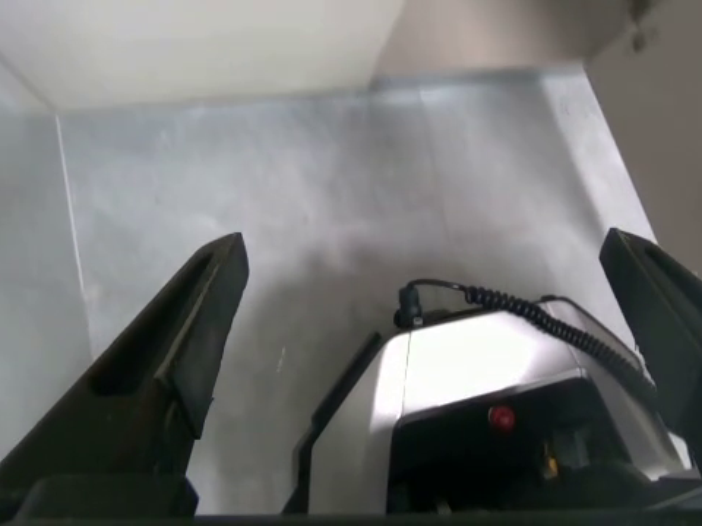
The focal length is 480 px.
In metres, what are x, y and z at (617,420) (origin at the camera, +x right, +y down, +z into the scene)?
(0.319, 0.188, 0.538)

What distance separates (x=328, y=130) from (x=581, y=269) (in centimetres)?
51.5

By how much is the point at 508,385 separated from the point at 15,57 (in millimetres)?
625

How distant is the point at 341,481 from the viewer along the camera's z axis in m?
0.502

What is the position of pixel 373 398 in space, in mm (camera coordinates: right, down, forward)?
(25, 148, 517)

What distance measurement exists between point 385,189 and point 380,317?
8.41 inches

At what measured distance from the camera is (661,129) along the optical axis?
2.214 ft

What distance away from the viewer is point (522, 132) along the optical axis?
854mm

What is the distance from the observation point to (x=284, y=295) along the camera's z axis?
749 millimetres

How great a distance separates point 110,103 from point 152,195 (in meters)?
0.142

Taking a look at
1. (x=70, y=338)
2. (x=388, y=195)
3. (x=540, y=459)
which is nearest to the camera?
(x=540, y=459)

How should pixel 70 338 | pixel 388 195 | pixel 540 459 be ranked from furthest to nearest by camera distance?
pixel 388 195 → pixel 70 338 → pixel 540 459

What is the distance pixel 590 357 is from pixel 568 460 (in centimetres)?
12.3

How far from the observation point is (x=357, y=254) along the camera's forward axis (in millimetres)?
772

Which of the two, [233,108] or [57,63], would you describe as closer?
[57,63]

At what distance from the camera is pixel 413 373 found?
524mm

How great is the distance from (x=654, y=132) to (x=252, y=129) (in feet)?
2.044

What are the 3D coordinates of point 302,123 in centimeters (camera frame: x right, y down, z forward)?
(-7.8, -22.6, 78.1)

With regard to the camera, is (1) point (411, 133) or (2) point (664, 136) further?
(1) point (411, 133)

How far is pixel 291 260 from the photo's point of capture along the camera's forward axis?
75.4cm

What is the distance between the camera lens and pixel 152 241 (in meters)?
0.720

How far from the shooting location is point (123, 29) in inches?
19.26

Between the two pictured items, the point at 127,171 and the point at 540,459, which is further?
the point at 127,171
